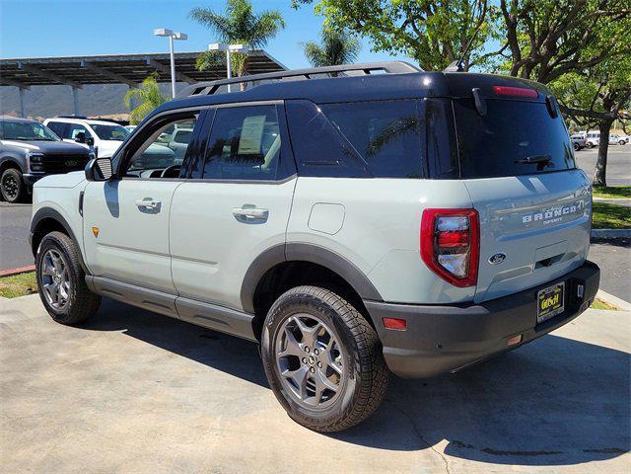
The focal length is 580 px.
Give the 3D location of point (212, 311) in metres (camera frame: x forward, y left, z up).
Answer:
(3.76, 0.67, -0.48)

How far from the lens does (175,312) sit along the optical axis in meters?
4.03

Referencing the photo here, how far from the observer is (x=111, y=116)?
7912 centimetres

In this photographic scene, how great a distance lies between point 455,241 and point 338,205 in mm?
643

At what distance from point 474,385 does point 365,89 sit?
217 centimetres

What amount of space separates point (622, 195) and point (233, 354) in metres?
16.0

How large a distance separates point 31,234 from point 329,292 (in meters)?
3.47

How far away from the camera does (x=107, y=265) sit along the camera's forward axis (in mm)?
4496

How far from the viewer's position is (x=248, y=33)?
31.8 m

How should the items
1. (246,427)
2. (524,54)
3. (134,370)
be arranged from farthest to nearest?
(524,54), (134,370), (246,427)

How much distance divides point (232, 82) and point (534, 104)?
1.94 metres

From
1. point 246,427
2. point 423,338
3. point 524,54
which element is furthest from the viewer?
point 524,54

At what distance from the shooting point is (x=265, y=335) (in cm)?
344

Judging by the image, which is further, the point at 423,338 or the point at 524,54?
the point at 524,54

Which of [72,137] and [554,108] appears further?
[72,137]

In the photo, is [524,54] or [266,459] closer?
[266,459]

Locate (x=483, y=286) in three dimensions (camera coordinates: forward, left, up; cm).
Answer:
(286, -82, -24)

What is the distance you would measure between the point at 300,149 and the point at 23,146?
1221 centimetres

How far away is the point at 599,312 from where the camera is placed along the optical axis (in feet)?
18.5

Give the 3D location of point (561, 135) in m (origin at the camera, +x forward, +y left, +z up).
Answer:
(3.67, -1.55, 0.64)

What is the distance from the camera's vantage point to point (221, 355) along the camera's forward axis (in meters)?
4.52

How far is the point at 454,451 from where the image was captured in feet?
10.3

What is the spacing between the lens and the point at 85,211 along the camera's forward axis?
4660 millimetres
